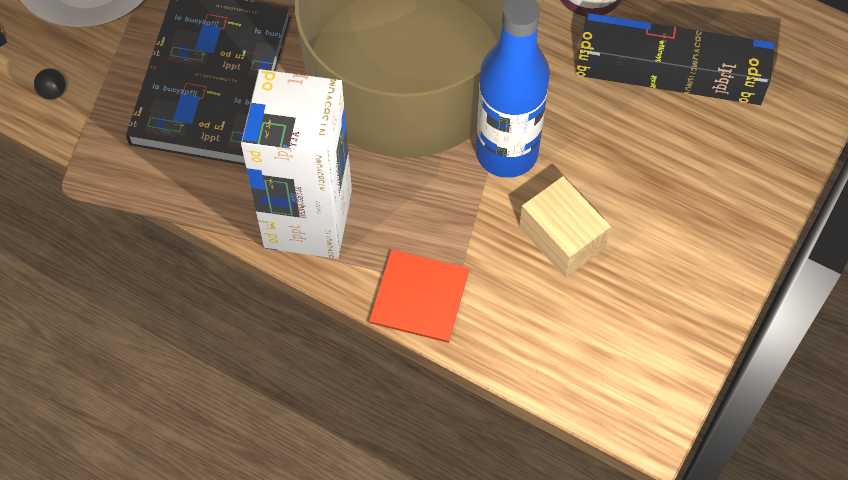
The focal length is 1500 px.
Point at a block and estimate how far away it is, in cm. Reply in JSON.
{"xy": [564, 226], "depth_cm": 133.5}
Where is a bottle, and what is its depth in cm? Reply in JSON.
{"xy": [512, 94], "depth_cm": 127.6}
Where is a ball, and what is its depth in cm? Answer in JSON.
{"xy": [49, 84], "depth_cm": 142.0}
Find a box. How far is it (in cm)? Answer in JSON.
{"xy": [298, 162], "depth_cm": 121.1}
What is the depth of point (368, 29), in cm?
147.3
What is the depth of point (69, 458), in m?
1.93
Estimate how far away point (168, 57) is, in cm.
144.0
